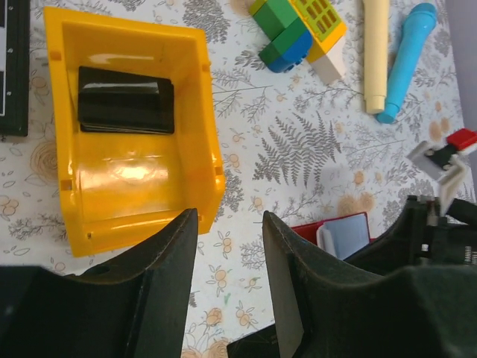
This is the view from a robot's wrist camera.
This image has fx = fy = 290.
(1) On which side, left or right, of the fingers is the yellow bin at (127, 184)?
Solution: left
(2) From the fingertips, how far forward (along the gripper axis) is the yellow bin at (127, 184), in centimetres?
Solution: 9.7 cm
